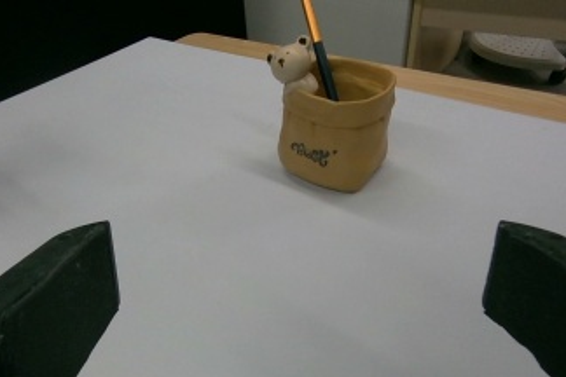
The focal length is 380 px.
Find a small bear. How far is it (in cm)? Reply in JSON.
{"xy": [289, 60], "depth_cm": 24.6}
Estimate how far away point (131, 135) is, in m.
0.395
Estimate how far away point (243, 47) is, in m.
0.603
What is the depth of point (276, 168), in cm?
32.3
